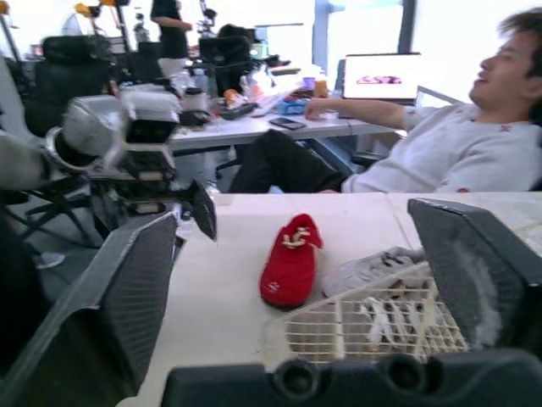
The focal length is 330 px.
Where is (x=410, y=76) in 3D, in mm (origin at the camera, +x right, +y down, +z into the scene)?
(675, -618, 1612)

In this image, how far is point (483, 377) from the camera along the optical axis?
46 millimetres

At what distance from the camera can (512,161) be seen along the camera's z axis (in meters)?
0.74

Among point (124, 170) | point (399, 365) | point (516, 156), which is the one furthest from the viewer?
point (516, 156)

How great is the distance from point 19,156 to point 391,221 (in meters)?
0.58

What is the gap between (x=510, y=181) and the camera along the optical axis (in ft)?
2.40

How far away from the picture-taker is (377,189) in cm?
91.2

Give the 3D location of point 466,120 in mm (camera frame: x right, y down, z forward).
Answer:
(508, -215, 861)

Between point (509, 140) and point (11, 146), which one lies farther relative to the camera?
point (509, 140)

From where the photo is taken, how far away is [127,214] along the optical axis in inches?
13.90

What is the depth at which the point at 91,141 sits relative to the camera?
0.38m

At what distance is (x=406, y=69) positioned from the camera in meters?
1.60

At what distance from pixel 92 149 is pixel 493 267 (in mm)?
427

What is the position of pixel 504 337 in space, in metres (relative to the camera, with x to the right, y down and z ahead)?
(0.045, 0.026, 0.063)

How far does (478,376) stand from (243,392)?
0.110 feet

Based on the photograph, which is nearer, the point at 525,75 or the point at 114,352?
the point at 114,352

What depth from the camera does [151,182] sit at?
0.35 m

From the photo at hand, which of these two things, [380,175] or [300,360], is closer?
[300,360]

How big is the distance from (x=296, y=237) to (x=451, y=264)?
15.47 inches

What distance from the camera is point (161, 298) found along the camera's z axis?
0.08 metres

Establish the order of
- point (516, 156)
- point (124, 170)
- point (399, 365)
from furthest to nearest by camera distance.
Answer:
point (516, 156) → point (124, 170) → point (399, 365)

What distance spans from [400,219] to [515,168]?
339 millimetres

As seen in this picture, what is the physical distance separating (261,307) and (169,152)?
0.755ft
